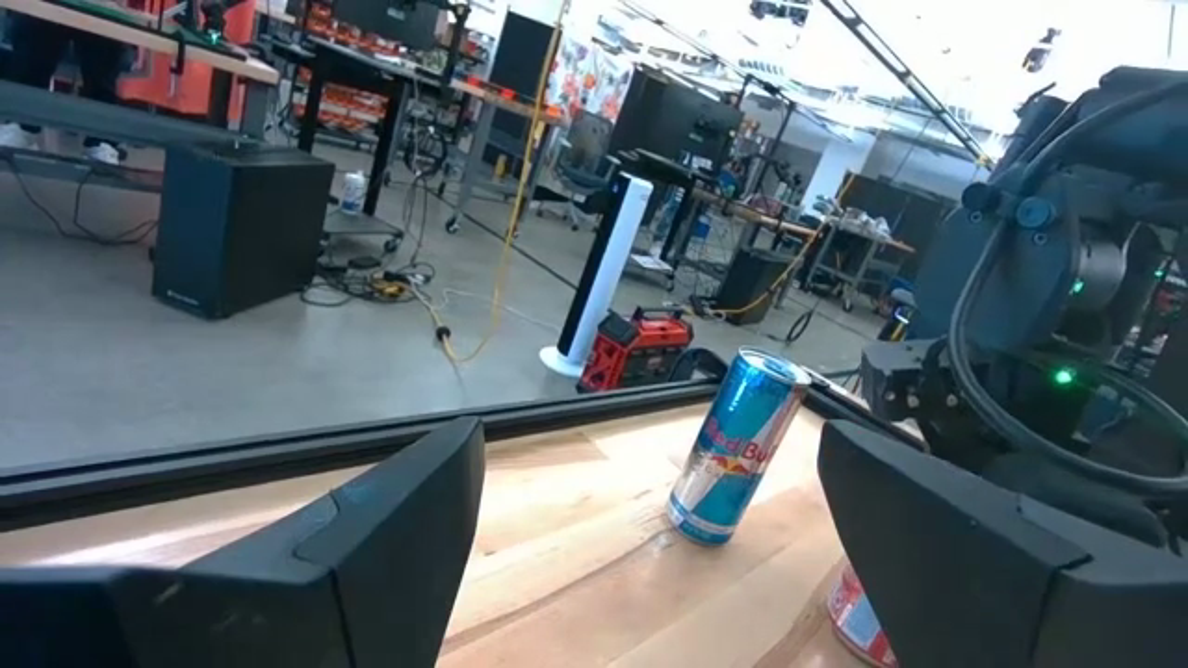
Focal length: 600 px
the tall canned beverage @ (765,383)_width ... 0.05 m
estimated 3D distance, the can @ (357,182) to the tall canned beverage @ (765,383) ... 3.23 m
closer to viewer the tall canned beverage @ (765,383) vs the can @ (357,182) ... the tall canned beverage
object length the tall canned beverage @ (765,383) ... 0.14 m
